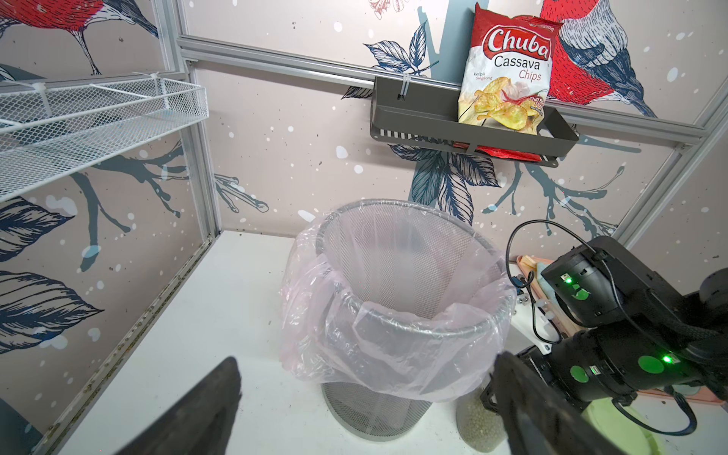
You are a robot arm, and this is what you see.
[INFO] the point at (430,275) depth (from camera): 16.9 in
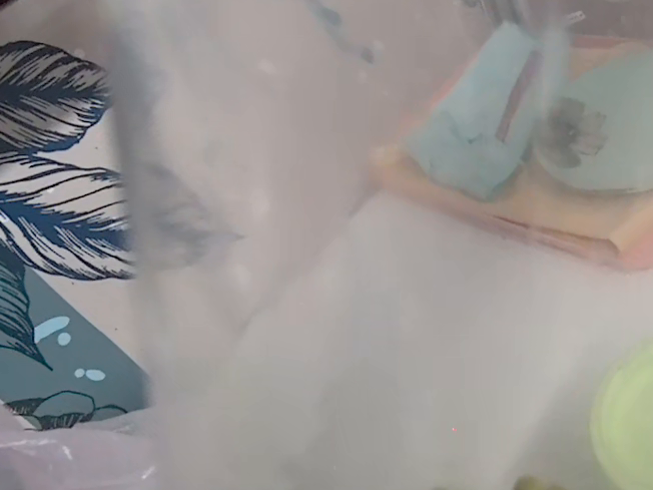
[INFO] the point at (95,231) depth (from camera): 25.0 in
